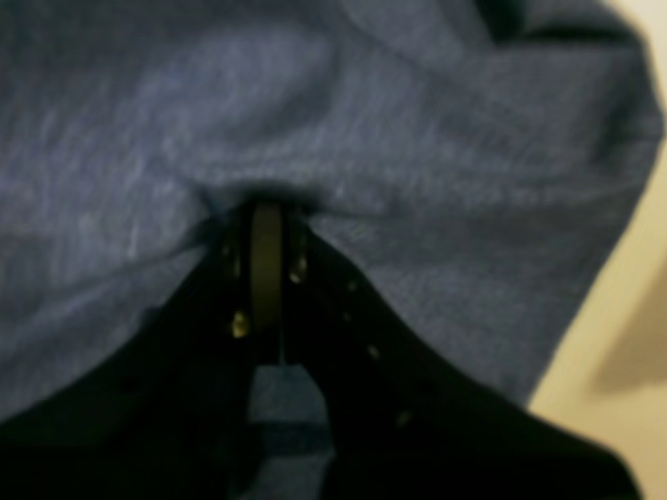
> need distance the surface at x=597, y=354 to the surface at x=412, y=239
In metres, please. Leave out the unit.
0.114
> depth of the surface at x=660, y=466
In metres, please. Leave out the unit.
0.202
> Camera-wise, the surface at x=645, y=80 or the surface at x=597, y=354, which is closer?
surface at x=645, y=80
> Can you tell how far the surface at x=660, y=467 is from the camera in metres? Leave out the unit.
0.203
> Along the viewing direction, how far away is the surface at x=632, y=427 in metres? Leave out the unit.
0.192
